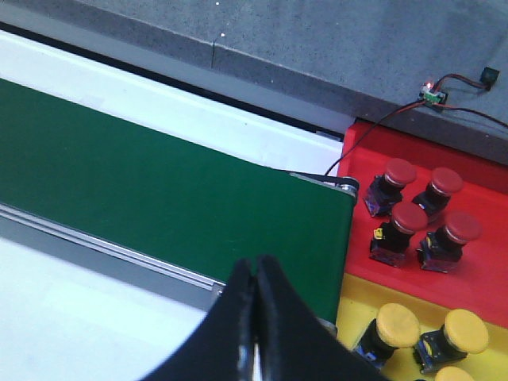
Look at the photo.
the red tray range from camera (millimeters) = 458
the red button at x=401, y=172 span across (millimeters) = 36
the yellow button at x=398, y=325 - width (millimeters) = 37
